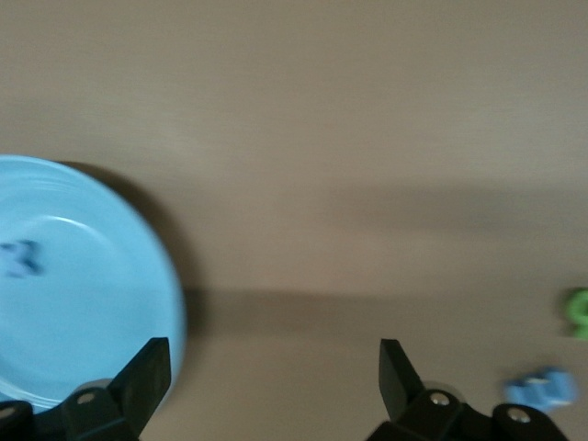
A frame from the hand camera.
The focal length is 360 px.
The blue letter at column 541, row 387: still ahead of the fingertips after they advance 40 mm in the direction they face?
Yes.
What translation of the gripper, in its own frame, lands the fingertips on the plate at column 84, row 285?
136 mm to the left, 14 mm up and 79 mm forward.
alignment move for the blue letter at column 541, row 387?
Roughly 173 mm to the right and 53 mm down.
